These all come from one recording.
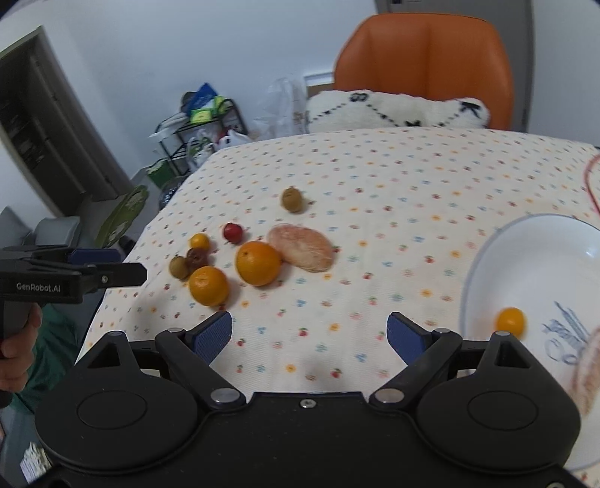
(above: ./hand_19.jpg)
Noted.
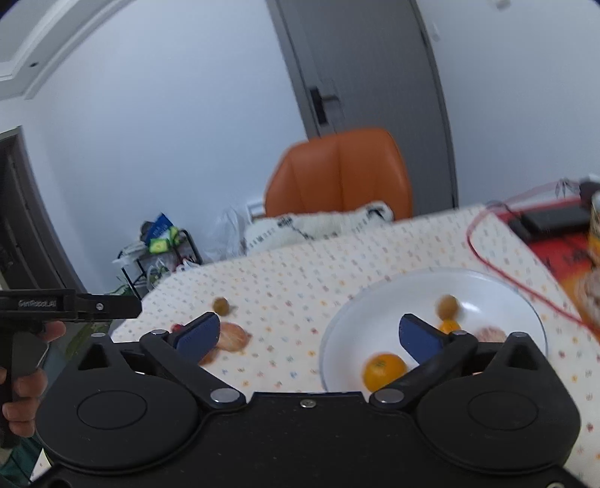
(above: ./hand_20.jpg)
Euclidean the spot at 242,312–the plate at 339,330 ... 18.4cm
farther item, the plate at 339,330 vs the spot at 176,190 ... the spot at 176,190
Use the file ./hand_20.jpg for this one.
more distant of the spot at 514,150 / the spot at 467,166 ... the spot at 467,166
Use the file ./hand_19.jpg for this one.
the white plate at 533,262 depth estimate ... 17.8cm
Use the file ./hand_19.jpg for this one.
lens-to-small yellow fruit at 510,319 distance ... 15.2cm
